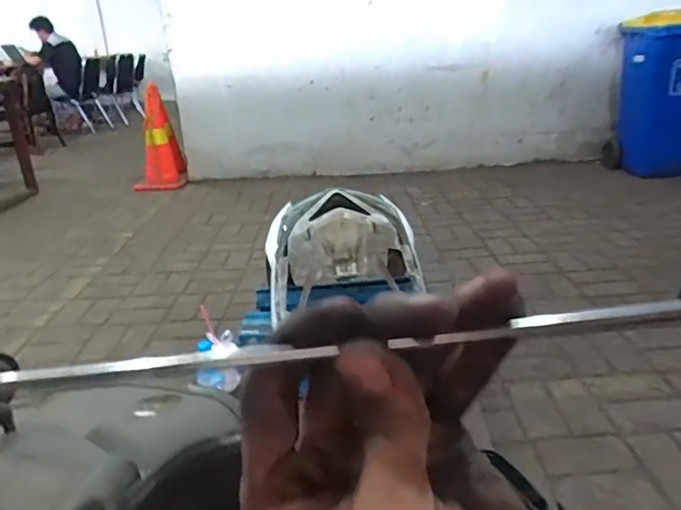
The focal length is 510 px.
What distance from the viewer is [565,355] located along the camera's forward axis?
1.562 m

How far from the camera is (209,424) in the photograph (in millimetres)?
476

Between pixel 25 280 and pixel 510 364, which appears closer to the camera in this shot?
pixel 510 364

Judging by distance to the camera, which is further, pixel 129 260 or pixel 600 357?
pixel 129 260

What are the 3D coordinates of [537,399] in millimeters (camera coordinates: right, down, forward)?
(508, 371, 1322)

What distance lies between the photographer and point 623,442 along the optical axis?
1228 mm

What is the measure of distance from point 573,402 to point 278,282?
2.671ft

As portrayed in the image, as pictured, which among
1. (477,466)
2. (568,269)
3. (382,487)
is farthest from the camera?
(568,269)

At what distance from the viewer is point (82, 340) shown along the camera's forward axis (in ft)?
6.043

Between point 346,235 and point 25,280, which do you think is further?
point 25,280

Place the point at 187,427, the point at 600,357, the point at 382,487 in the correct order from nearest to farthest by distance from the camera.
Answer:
the point at 382,487
the point at 187,427
the point at 600,357

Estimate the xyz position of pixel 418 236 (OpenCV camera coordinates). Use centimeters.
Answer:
(39.3, -9.2, 258.1)

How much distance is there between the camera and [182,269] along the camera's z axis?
92.45 inches

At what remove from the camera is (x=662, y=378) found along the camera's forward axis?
1408mm

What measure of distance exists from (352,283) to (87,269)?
4.533ft

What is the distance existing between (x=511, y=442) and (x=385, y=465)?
1248 millimetres

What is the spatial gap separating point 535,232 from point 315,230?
155.7cm

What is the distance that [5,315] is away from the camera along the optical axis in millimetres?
1789

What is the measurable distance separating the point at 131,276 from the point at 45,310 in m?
0.413

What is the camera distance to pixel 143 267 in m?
2.292

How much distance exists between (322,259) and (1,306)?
4.685 ft

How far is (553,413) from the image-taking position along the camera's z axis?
129.5 cm

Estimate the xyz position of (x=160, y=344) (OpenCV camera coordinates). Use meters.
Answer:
(-0.586, 0.290, 1.672)
